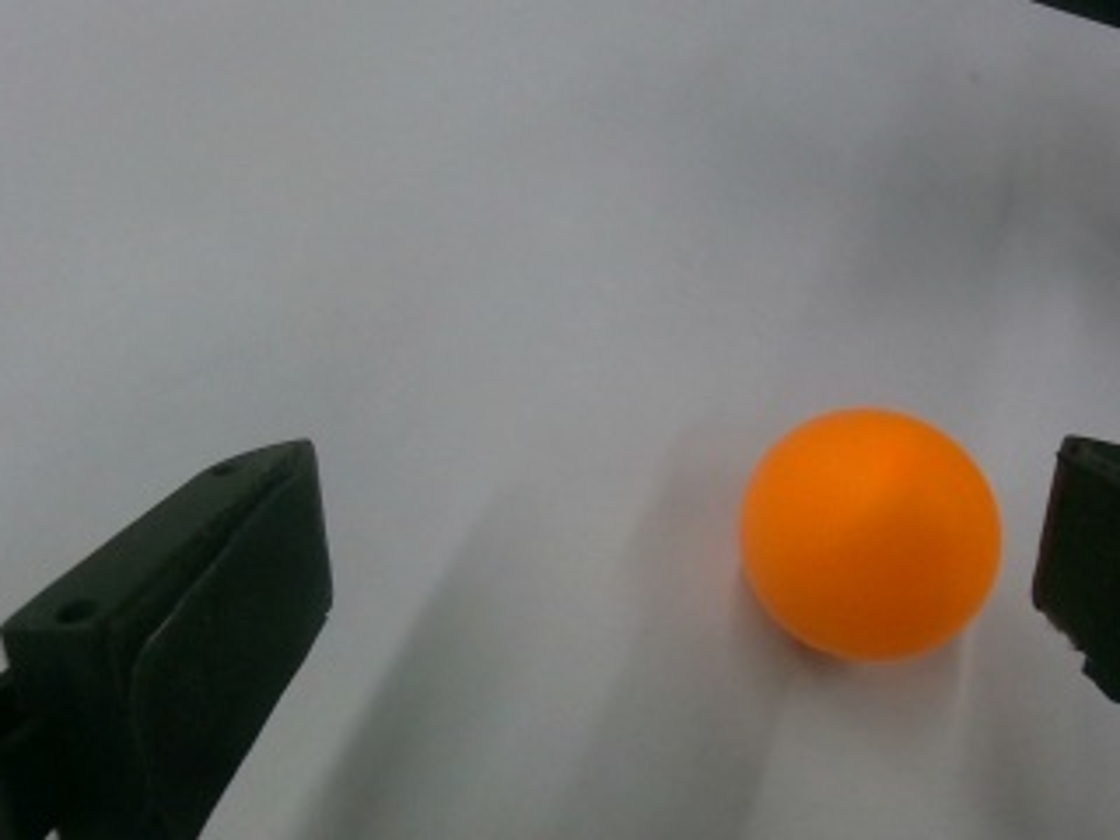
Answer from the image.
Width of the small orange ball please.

3.8 centimetres

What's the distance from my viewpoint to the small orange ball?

10.8 centimetres

